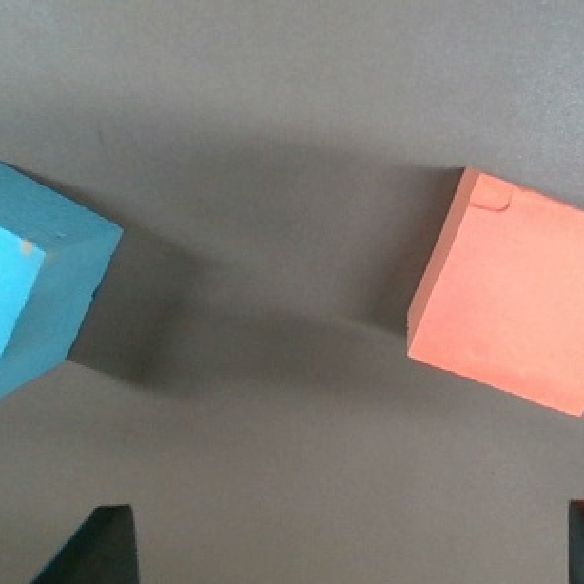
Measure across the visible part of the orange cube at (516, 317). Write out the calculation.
Actual size ≈ 6.1 cm
Opposite edges: (491, 385), (560, 202)
Apparent size = √((560 − 491)² + (385 − 202)²) = 196 px
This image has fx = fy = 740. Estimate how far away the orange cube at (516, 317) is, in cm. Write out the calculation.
Depth = focal length × actual size / apparent size = 740 × 6.1 / 196 = 23.0 cm
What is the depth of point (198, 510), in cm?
30.6
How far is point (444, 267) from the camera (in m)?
0.23
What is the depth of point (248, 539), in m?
0.31
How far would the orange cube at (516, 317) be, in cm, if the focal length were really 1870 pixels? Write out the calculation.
Depth = focal length × actual size / apparent size = 1870 × 6.1 / 196 = 58.2 cm
